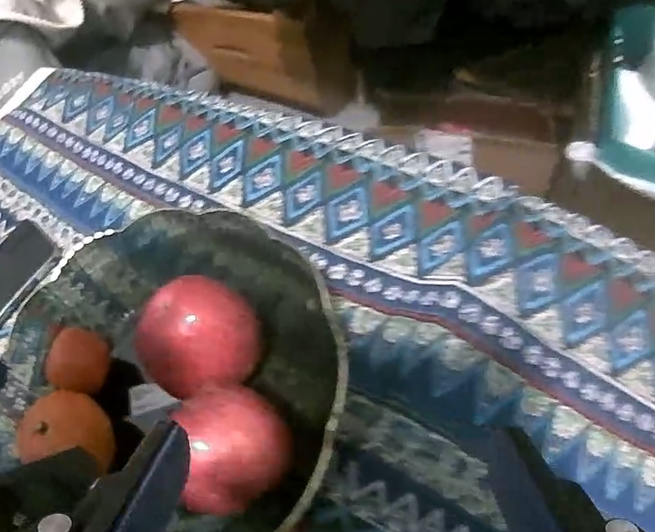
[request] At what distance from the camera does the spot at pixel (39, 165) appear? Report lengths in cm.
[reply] 43.0
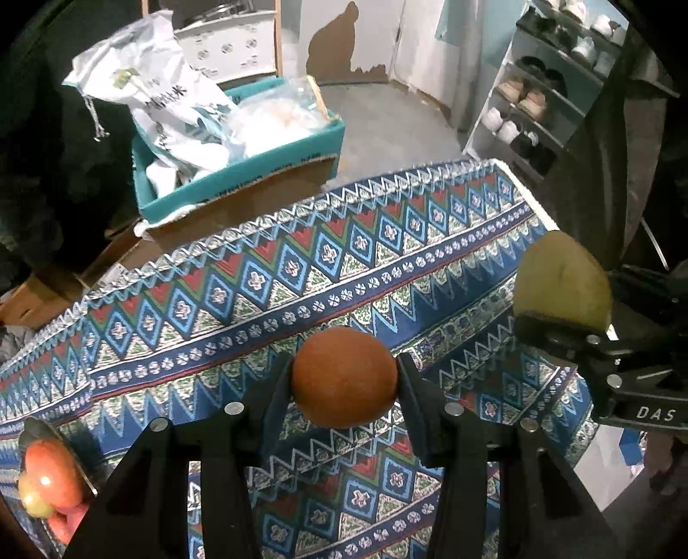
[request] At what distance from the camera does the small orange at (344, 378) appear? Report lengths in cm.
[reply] 9.5
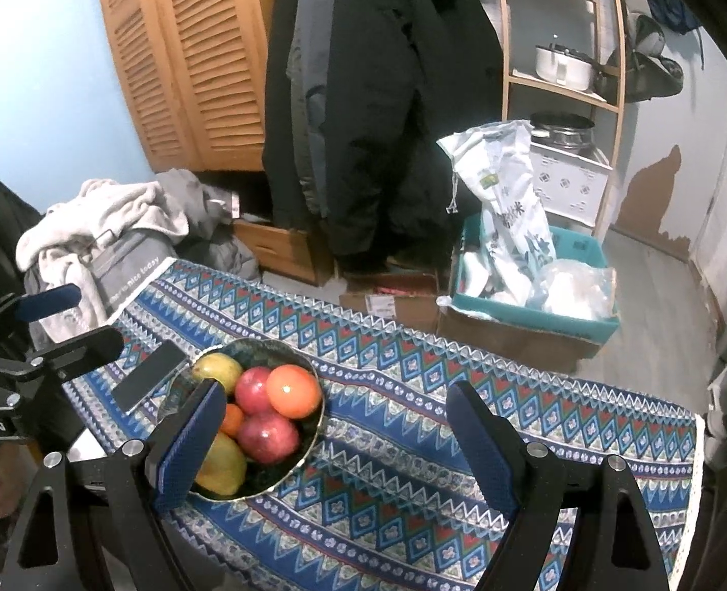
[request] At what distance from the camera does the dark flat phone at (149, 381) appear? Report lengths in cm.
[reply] 43.0
